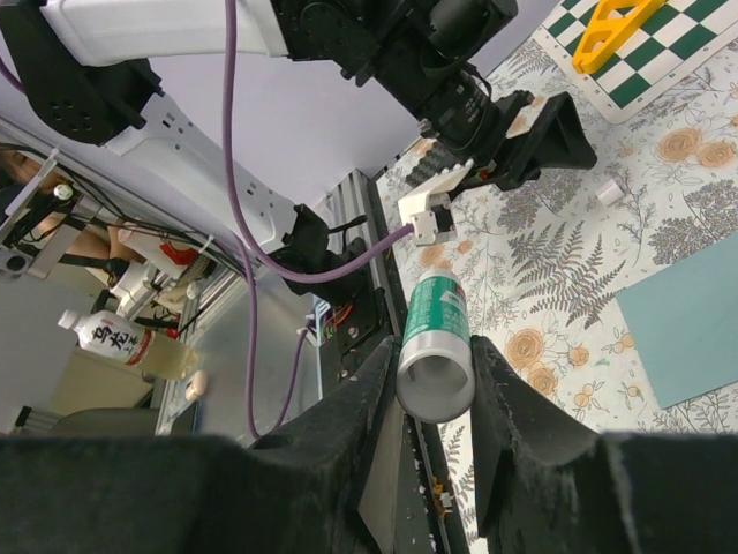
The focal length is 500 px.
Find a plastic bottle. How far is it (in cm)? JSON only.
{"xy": [117, 339], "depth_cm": 87.4}
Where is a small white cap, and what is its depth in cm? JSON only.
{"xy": [69, 317], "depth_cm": 85.2}
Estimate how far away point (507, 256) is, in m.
0.539
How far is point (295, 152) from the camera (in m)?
0.877
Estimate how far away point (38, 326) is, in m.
2.135
